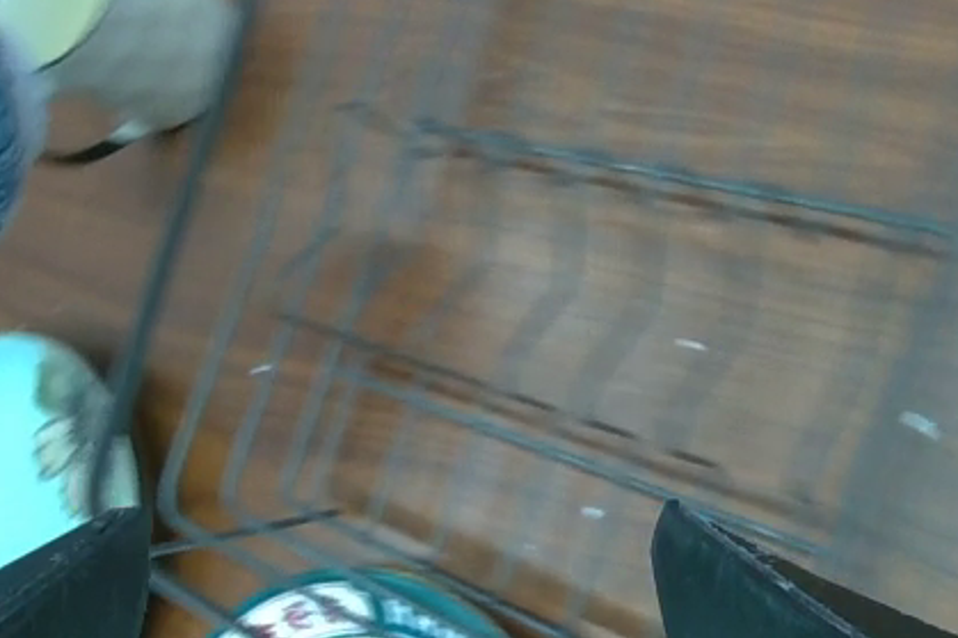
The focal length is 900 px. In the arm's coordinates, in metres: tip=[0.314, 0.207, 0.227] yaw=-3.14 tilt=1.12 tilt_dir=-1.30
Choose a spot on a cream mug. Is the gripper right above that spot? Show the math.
Cream mug: pixel (126, 28)
Going straight down, the gripper lands at: (674, 545)
Error right in the picture ≈ -0.209 m
Error up in the picture ≈ 0.226 m
Picture right, in the arm's axes = (cos(yaw), sin(yaw)) = (cos(-3.14), sin(-3.14)) = (-1.000, -0.002)
Picture up, in the arm's axes = (-sin(yaw), cos(yaw)) = (0.002, -1.000)
Move = error right × picture right + error up × picture up = -0.209 × (-1.000, -0.002) + 0.226 × (0.002, -1.000) = (0.209, -0.226) m
Goal = tip + move = (0.314, 0.207) + (0.209, -0.226) = (0.523, -0.019) m
Distance to move = √(0.209² + (-0.226)²) = 0.308 m
Lined up (within 0.02 m)? 0.308 ≥ 0.02, so no
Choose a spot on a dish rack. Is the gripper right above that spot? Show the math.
Dish rack: pixel (629, 200)
Going straight down, the gripper lands at: (674, 545)
Error right in the picture ≈ -0.010 m
Error up in the picture ≈ 0.135 m
Picture right, in the arm's axes = (cos(yaw), sin(yaw)) = (cos(-3.14), sin(-3.14)) = (-1.000, -0.002)
Picture up, in the arm's axes = (-sin(yaw), cos(yaw)) = (0.002, -1.000)
Move = error right × picture right + error up × picture up = -0.010 × (-1.000, -0.002) + 0.135 × (0.002, -1.000) = (0.010, -0.135) m
Goal = tip + move = (0.314, 0.207) + (0.010, -0.135) = (0.324, 0.072) m
Distance to move = √(0.010² + (-0.135)²) = 0.135 m
Lined up (within 0.02 m)? 0.135 ≥ 0.02, so no
